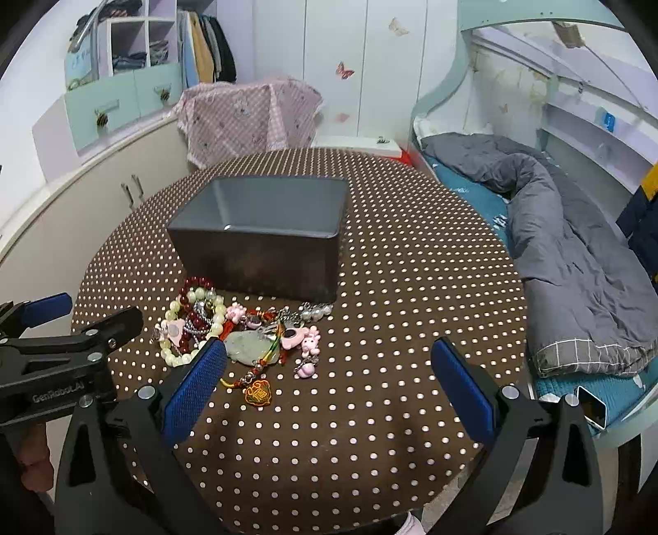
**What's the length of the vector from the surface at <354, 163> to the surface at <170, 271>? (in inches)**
They're about 13.4 in apart.

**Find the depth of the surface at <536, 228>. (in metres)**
The depth is 0.553 m.

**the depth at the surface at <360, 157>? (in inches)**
About 17.1 in.

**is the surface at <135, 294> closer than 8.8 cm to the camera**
no

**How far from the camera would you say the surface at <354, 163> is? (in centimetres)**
It's 41.9 cm away.

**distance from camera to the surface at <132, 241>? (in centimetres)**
I'd estimate 27.3 cm.

